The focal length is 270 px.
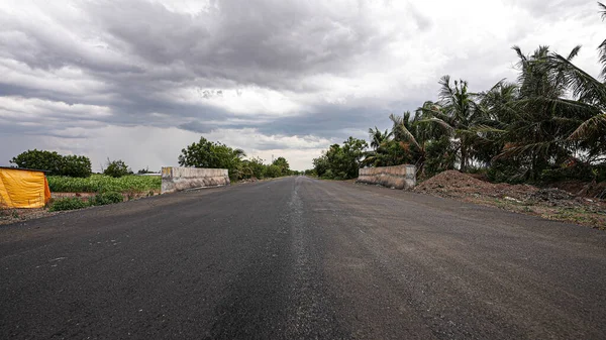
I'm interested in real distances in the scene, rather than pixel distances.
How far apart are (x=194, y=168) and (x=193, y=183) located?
1.04 meters

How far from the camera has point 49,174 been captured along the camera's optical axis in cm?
2867

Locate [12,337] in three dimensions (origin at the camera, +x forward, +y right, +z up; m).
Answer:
(1.87, -1.98, -1.14)

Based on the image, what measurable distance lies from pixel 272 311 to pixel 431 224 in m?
4.70

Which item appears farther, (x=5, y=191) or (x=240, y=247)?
(x=5, y=191)

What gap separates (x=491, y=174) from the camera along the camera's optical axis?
1766cm

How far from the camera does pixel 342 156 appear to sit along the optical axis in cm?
4372

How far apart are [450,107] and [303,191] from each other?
1486 centimetres

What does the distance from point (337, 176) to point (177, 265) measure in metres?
46.3

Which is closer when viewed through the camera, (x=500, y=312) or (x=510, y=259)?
(x=500, y=312)

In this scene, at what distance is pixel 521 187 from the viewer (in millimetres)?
12633

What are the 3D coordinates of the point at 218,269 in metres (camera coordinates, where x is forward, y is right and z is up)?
(3.11, -0.96, -1.14)

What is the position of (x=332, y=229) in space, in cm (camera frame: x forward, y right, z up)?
(522, 57, -113)

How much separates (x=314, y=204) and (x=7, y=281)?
720 centimetres

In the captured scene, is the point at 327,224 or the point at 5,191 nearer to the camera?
the point at 327,224

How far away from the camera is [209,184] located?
2102 cm

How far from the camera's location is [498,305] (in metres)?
2.30

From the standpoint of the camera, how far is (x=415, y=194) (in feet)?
46.9

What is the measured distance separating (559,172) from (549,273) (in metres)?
14.1

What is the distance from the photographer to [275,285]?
8.82 feet

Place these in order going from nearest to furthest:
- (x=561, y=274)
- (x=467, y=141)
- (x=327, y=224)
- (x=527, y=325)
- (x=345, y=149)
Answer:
(x=527, y=325), (x=561, y=274), (x=327, y=224), (x=467, y=141), (x=345, y=149)

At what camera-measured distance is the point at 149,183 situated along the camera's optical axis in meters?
24.0

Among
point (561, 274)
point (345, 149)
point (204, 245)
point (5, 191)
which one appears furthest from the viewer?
point (345, 149)
